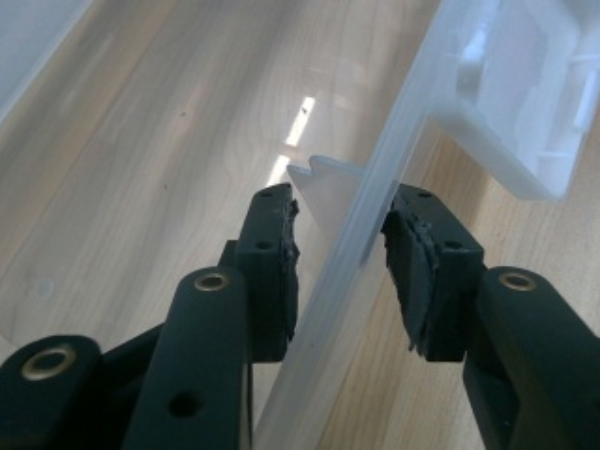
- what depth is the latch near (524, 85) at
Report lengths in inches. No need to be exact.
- 4 in
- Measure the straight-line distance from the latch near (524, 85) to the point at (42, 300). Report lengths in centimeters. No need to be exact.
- 22 cm
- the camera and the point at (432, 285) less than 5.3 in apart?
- yes
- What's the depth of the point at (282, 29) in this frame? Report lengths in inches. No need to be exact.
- 9 in
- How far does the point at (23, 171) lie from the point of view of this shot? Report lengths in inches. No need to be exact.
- 9 in
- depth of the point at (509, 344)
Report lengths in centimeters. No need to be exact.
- 6 cm
